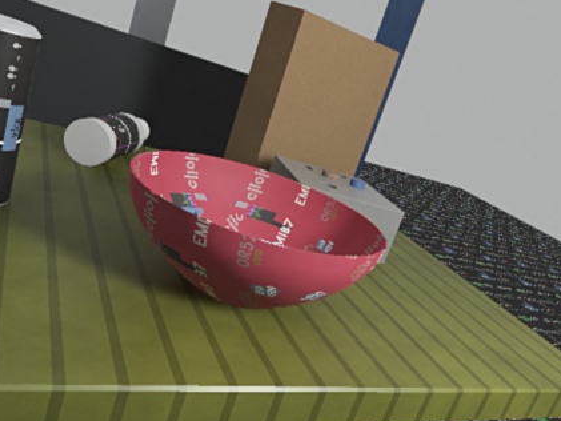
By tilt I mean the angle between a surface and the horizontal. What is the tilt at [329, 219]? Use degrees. 68
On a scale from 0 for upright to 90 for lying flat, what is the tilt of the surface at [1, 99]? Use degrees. 0
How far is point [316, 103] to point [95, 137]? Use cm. 26.7
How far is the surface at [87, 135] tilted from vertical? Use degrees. 0
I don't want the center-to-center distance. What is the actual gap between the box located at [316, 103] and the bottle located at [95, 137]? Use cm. 9.8
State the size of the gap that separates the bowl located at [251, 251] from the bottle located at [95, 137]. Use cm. 15.4
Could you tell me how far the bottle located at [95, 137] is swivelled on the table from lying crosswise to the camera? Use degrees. 83
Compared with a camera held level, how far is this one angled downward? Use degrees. 15
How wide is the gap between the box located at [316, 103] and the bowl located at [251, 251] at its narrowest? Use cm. 17.8
